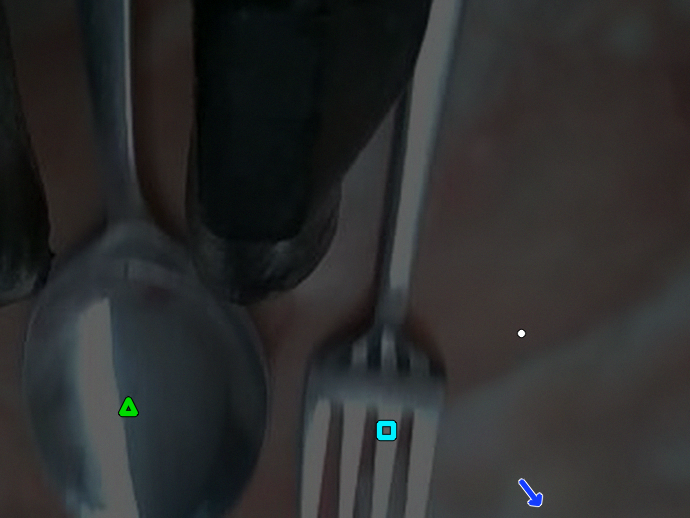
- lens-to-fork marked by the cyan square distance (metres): 0.163
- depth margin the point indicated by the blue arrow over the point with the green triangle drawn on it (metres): 0.030
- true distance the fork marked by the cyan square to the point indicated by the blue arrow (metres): 0.040
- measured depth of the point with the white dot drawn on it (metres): 0.155
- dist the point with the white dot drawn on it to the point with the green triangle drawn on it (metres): 0.068
